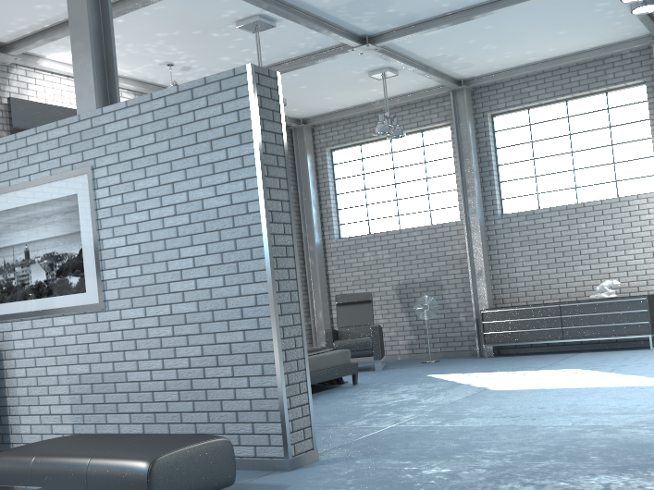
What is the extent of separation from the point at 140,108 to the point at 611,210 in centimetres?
745

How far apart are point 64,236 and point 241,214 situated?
162 centimetres

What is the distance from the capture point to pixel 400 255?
41.7 ft

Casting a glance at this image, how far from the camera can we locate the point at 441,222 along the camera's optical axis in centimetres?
1255

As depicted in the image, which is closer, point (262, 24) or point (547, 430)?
point (547, 430)

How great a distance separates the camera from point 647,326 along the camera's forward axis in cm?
1025

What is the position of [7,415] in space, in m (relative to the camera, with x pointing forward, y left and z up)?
(6.34, 2.47, -1.32)

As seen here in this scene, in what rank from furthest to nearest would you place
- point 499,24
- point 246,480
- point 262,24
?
point 499,24 → point 262,24 → point 246,480

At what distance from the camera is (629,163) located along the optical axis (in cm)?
1108

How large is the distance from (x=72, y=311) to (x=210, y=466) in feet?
7.08

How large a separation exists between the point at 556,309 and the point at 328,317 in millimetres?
3858

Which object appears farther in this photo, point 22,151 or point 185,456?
point 22,151

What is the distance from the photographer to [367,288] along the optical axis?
1301cm

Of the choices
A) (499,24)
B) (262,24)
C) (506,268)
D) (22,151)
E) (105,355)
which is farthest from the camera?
(506,268)

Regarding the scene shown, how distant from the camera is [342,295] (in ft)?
39.2

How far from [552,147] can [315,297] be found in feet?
14.3

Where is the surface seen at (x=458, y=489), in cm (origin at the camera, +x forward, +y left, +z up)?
(403, -65, -122)

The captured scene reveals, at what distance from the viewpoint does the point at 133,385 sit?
18.4ft

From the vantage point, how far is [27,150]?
6214 millimetres

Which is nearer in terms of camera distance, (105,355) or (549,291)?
(105,355)

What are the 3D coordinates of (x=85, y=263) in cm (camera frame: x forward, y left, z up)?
(585, 171, -14)

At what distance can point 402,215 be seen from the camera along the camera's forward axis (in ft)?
42.3

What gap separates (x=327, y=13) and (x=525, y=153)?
14.5 ft
